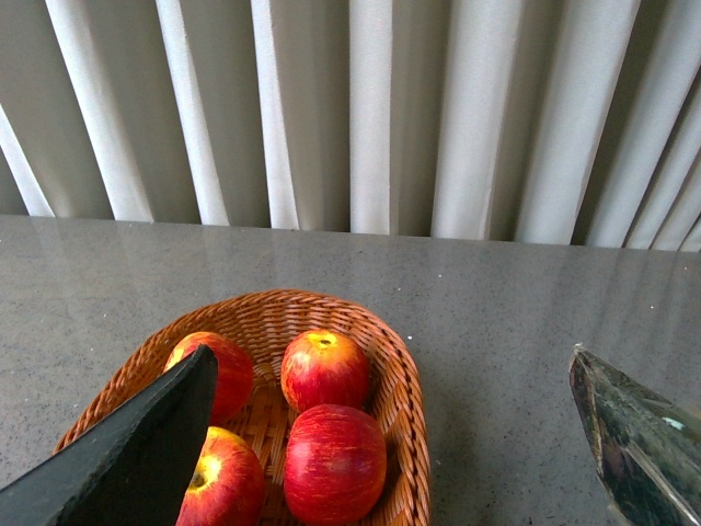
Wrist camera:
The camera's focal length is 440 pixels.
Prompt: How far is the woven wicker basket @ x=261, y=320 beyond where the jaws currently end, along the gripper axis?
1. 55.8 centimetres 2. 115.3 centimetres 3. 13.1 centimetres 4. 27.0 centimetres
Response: 4. 27.0 centimetres

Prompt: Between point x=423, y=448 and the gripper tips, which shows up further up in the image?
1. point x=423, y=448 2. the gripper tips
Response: 2. the gripper tips

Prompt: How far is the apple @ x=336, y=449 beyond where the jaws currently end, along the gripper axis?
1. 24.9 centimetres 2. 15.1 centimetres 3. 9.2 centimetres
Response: 3. 9.2 centimetres

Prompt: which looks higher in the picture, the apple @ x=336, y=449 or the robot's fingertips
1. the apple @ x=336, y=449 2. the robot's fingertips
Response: 2. the robot's fingertips

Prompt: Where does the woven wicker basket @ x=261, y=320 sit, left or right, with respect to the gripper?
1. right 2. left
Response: 2. left

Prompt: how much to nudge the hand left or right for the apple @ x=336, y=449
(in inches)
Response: 0.7 inches left.

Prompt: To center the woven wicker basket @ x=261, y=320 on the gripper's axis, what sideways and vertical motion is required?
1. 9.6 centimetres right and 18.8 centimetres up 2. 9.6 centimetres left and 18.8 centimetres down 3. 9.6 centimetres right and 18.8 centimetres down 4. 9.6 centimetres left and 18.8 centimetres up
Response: 2. 9.6 centimetres left and 18.8 centimetres down

